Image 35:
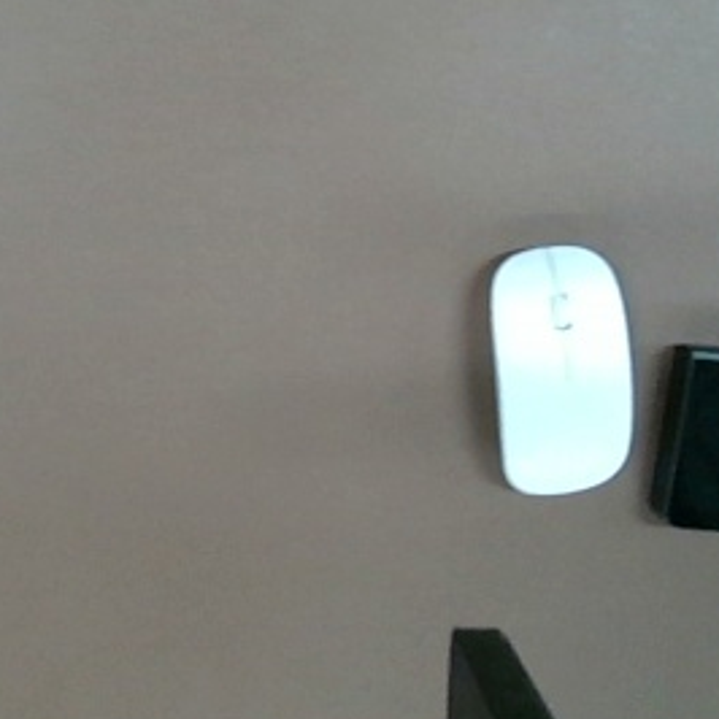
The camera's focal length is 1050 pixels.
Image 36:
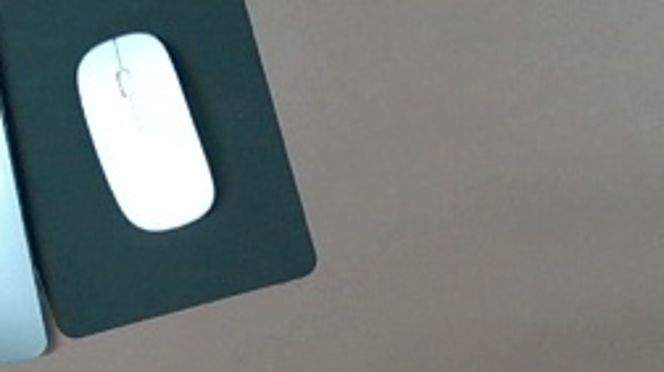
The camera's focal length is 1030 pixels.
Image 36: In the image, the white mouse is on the left.
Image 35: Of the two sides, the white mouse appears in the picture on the right.
